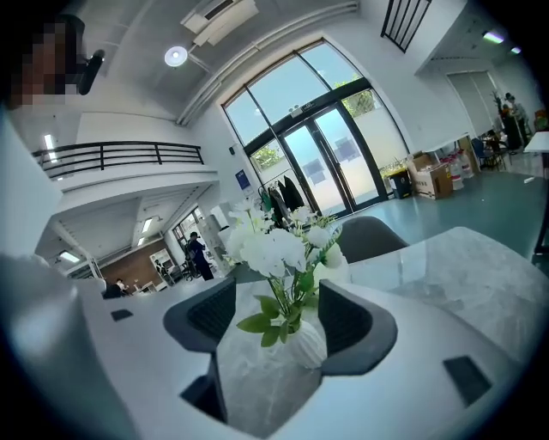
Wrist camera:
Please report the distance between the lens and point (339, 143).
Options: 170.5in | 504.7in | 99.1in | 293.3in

99.1in

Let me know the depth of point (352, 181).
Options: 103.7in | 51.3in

103.7in

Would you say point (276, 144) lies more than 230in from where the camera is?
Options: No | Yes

No

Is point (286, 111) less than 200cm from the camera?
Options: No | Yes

No

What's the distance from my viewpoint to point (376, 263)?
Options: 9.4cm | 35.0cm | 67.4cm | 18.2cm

35.0cm

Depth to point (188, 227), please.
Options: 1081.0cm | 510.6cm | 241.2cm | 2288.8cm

510.6cm

